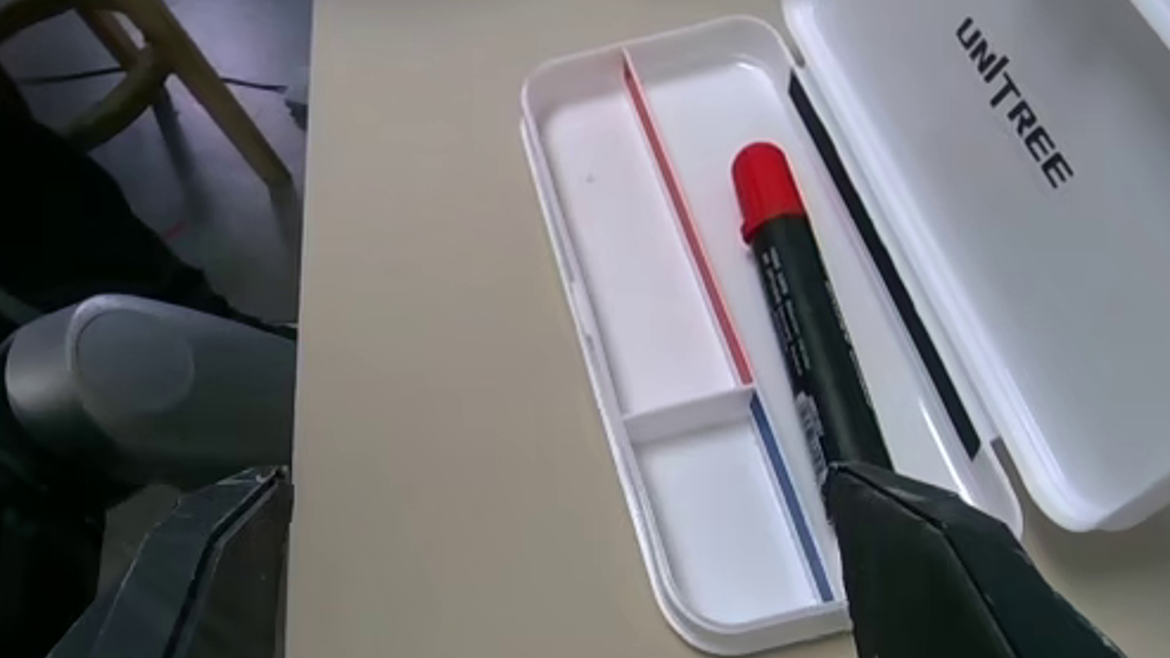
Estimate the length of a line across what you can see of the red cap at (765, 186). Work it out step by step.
Real span: about 1.6 cm
Opposite edges: (738, 197), (791, 177)
Apparent span = sqrt((791 - 738)^2 + (197 - 177)^2) = 57 px
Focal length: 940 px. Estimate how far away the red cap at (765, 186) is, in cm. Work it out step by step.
Depth = focal length * real span / apparent span = 940 * 1.6 / 57 = 26.4 cm
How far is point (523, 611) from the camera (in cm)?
23.3
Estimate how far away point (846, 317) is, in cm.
25.3
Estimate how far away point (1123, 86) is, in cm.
18.2
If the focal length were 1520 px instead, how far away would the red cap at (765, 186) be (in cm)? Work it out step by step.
Depth = focal length * real span / apparent span = 1520 * 1.6 / 57 = 42.7 cm
